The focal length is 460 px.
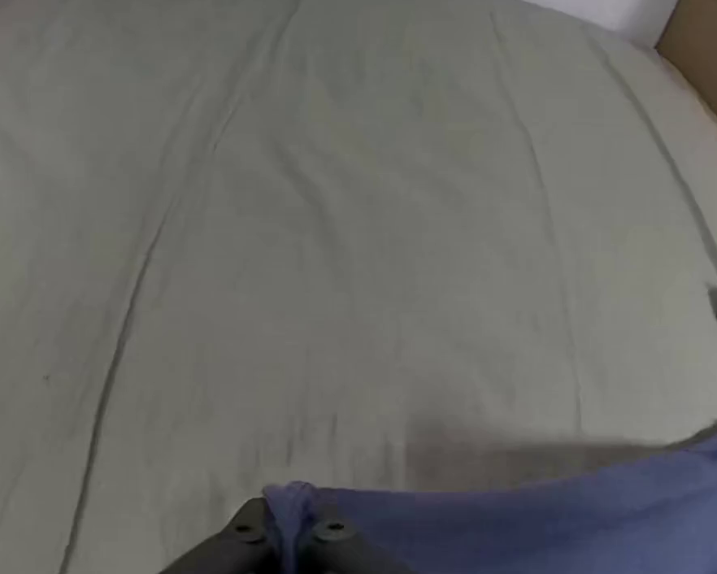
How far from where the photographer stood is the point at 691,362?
304mm

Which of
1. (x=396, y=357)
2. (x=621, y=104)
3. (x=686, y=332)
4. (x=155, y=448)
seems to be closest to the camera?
(x=155, y=448)

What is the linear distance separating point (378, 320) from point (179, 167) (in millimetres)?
185

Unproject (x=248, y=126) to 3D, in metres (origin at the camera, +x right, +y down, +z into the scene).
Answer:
(-0.086, -0.132, 0.356)

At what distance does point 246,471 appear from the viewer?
0.206m

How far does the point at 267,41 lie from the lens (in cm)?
45.4

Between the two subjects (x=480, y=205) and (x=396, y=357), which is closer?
(x=396, y=357)

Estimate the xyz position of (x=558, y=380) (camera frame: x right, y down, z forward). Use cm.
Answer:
(12.6, 5.6, 27.0)

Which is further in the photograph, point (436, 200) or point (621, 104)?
point (621, 104)

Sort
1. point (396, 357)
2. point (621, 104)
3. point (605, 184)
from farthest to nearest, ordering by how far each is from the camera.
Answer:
point (621, 104), point (605, 184), point (396, 357)

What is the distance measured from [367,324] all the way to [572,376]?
0.137 metres

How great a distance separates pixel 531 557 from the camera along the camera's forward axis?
0.656 ft

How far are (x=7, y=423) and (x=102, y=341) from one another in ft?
0.233

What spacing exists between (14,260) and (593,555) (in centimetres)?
39.2

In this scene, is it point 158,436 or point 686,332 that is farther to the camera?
point 686,332

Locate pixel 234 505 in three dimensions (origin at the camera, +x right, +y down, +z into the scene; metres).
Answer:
(-0.056, 0.103, 0.196)

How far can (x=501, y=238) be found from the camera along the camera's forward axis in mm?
331

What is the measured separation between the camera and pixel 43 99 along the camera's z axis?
0.350 metres

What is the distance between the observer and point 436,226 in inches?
12.77

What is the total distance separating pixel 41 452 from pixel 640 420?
357 mm

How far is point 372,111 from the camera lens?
0.397 meters

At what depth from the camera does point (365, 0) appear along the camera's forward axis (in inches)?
22.76

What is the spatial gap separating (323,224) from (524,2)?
2.455ft
